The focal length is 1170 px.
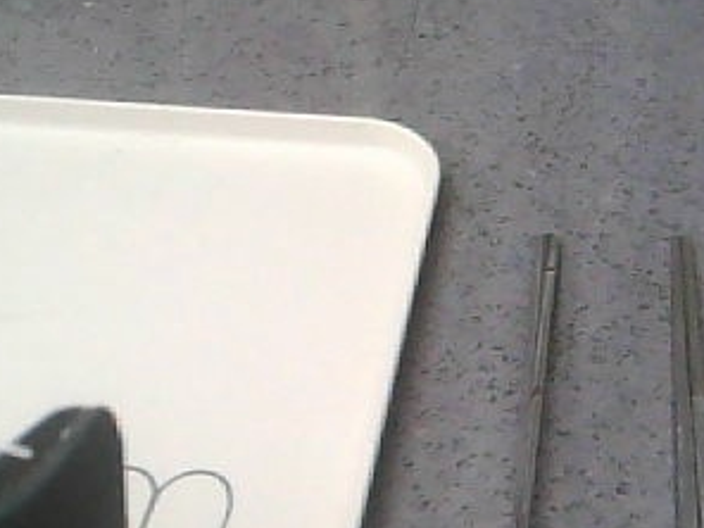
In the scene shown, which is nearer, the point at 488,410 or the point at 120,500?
the point at 120,500

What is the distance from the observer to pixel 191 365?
380 mm

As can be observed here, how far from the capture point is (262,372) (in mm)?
376

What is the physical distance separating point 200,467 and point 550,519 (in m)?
0.102

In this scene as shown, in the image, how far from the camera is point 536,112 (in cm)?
46.6

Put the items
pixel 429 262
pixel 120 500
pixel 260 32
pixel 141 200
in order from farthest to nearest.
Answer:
pixel 260 32
pixel 141 200
pixel 429 262
pixel 120 500

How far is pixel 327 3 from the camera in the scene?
0.539 meters

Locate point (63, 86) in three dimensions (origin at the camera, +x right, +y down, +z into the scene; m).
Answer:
(-0.120, -0.075, 0.502)

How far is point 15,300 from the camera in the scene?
0.406 metres

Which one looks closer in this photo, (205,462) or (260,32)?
(205,462)

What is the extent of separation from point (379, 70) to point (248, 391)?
180 millimetres

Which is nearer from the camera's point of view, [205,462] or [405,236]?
[205,462]

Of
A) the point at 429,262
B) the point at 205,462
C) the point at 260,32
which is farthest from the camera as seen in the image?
the point at 260,32

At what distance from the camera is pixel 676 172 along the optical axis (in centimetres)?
43.2

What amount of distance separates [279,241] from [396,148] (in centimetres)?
6.0

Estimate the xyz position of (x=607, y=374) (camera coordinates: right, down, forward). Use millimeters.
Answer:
(80, 35, 365)

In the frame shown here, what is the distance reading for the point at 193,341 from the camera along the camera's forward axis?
1.272ft

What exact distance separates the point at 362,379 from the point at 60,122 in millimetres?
181

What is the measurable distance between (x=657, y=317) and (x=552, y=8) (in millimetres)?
196

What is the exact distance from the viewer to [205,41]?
0.521 meters

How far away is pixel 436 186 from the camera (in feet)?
1.364

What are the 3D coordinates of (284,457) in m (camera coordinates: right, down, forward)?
(-0.019, 0.056, 0.351)

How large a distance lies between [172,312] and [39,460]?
295mm
